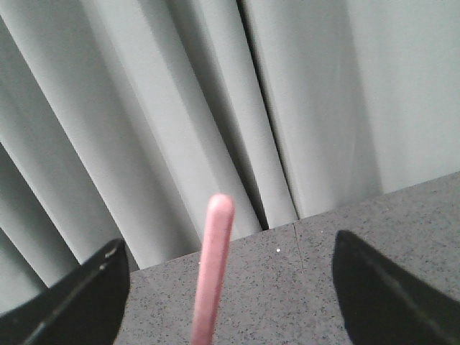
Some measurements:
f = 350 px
how much distance between gripper fingers and the chopstick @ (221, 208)
(in centimeters)

3.1

